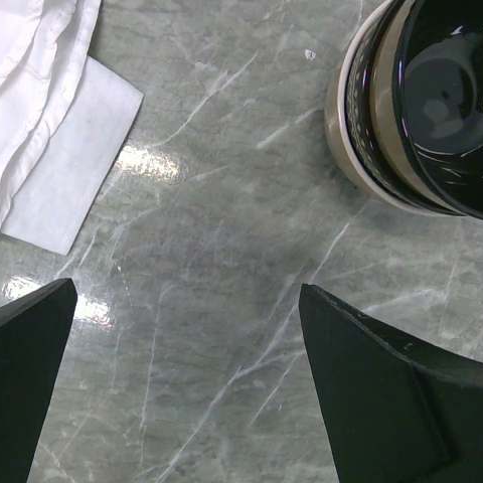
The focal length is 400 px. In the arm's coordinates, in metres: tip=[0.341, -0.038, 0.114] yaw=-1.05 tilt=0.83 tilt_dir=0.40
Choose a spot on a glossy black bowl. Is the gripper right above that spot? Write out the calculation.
Glossy black bowl: pixel (459, 69)
Going straight down, the gripper lands at: (172, 263)
Offset right in the picture ≈ 0.133 m
Offset up in the picture ≈ 0.100 m
Picture right, in the arm's axes = (cos(yaw), sin(yaw)) = (cos(-1.05), sin(-1.05)) = (0.498, -0.867)
Picture up, in the arm's axes = (-sin(yaw), cos(yaw)) = (0.867, 0.498)
Move = offset right × picture right + offset up × picture up = 0.133 × (0.498, -0.867) + 0.100 × (0.867, 0.498) = (0.153, -0.066) m
New position = tip + move = (0.341, -0.038) + (0.153, -0.066) = (0.494, -0.104) m
Distance to move = √(0.153² + (-0.066)²) = 0.167 m
Lined up (within 0.02 m)? 0.167 ≥ 0.02, so no
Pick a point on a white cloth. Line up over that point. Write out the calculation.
White cloth: pixel (49, 208)
Going straight down, the gripper lands at: (172, 263)
Offset right in the picture ≈ -0.071 m
Offset up in the picture ≈ 0.033 m
Picture right, in the arm's axes = (cos(yaw), sin(yaw)) = (cos(-1.05), sin(-1.05)) = (0.498, -0.867)
Picture up, in the arm's axes = (-sin(yaw), cos(yaw)) = (0.867, 0.498)
Move = offset right × picture right + offset up × picture up = -0.071 × (0.498, -0.867) + 0.033 × (0.867, 0.498) = (-0.007, 0.078) m
New position = tip + move = (0.341, -0.038) + (-0.007, 0.078) = (0.334, 0.040) m
Distance to move = √((-0.007)² + 0.078²) = 0.078 m
Lined up already (within 0.02 m)? 0.078 ≥ 0.02, so no
